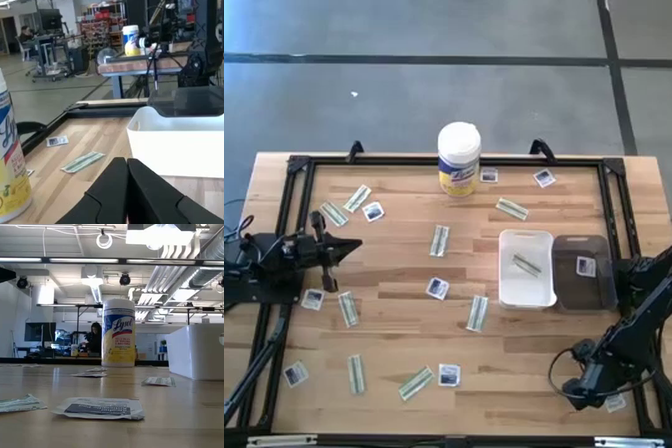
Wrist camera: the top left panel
Looking at this photo, what's the depth of pixel (70, 48)?
[1] 3.28 m
[2] 2.19 m
[3] 4.90 m
[4] 1.46 m
Answer:
[3]
How far apart are pixel (61, 50) and pixel (70, 48) in real space, point to point?
[1] 0.07 m
[2] 0.24 m
[3] 0.13 m
Answer:
[2]
Checking: how far is pixel (167, 95) from my camera right now?
[1] 0.98 m
[2] 0.39 m
[3] 1.55 m
[4] 0.62 m
Answer:
[4]
How far is pixel (79, 97) from me, looking through this camera?
[1] 3.66 m
[2] 5.94 m
Answer:
[1]
